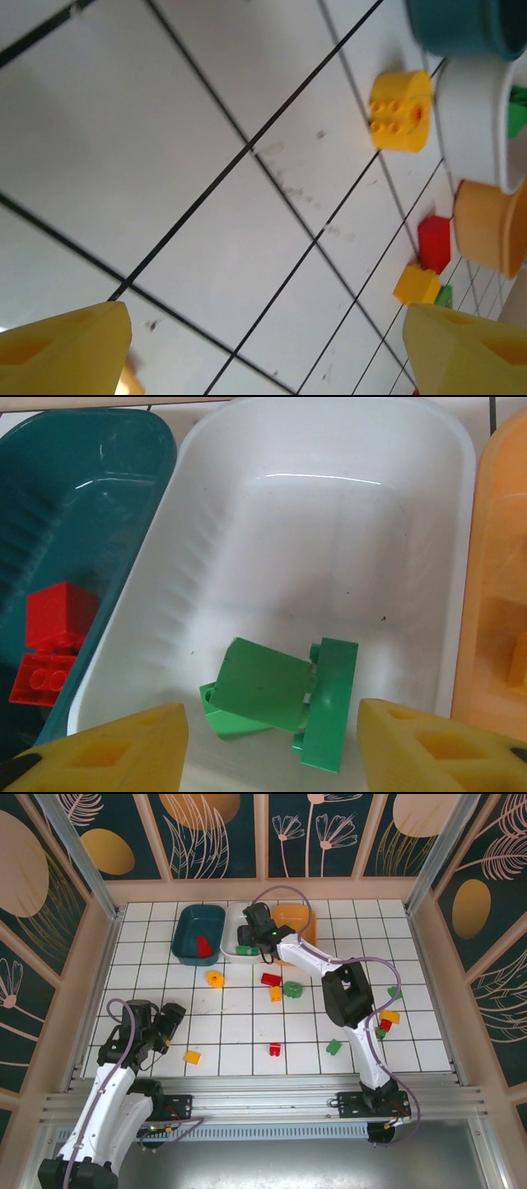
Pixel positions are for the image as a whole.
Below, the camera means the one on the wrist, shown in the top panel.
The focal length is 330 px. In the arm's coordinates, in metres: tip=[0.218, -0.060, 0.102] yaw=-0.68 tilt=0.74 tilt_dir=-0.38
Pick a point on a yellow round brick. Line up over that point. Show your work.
Yellow round brick: at (401, 109)
Spot straight below the gripper: (142, 232)
Offset right in the image ≈ 0.187 m
Offset up in the image ≈ 0.060 m
Image right, in the arm's axes = (cos(yaw), sin(yaw)) = (cos(-0.68), sin(-0.68)) = (0.778, -0.629)
Image up, in the arm's axes = (-sin(yaw), cos(yaw)) = (0.629, 0.778)
Move = offset right * image right + offset up * image up = 0.187 * (0.778, -0.629) + 0.060 * (0.629, 0.778) = (0.183, -0.071) m
Goal = tip + move = (0.218, -0.060) + (0.183, -0.071) = (0.401, -0.131) m
Distance to move = sqrt(0.183^2 + (-0.071)^2) = 0.196 m
Lined up before moving (within 0.02 m)? 0.196 >= 0.02, so no
